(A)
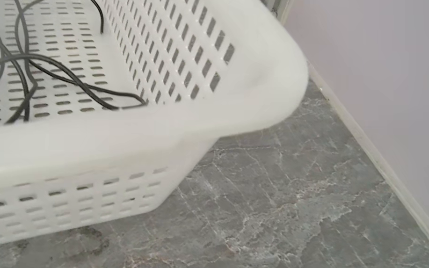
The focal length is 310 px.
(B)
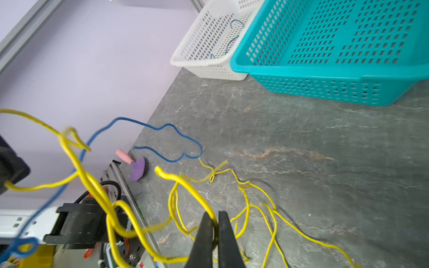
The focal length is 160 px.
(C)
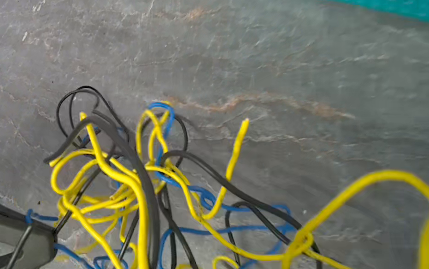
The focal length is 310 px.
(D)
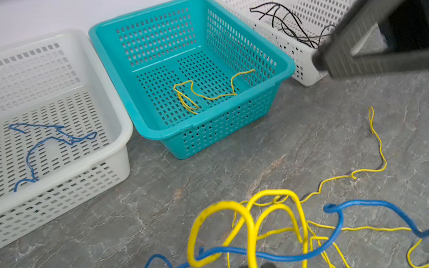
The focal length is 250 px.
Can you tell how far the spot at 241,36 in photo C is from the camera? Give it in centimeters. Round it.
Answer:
Approximately 33 centimeters.
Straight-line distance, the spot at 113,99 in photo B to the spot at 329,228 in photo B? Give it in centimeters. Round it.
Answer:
Just about 69 centimeters.
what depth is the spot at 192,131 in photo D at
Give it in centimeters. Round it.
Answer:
Around 37 centimeters.
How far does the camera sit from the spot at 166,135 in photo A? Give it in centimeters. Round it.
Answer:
The camera is 8 centimeters from the spot at 166,135 in photo A.
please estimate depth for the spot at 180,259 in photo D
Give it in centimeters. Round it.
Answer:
It's roughly 33 centimeters from the lens.
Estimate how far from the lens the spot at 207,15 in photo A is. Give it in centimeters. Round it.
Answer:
About 16 centimeters from the camera.
